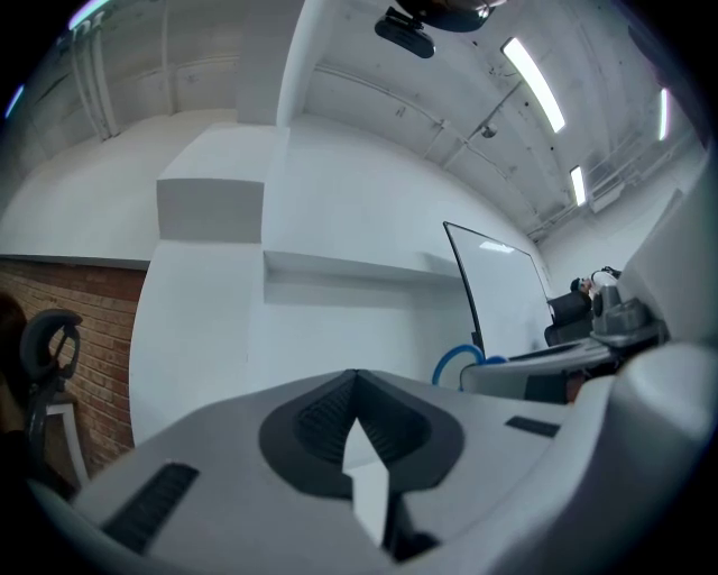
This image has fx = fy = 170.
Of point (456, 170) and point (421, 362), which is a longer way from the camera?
Depth comparison of point (456, 170) and point (421, 362): the farther is point (456, 170).

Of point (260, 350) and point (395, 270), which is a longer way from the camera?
Depth comparison of point (260, 350) and point (395, 270): the farther is point (395, 270).

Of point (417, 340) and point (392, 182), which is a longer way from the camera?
Depth comparison of point (417, 340) and point (392, 182): the farther is point (392, 182).

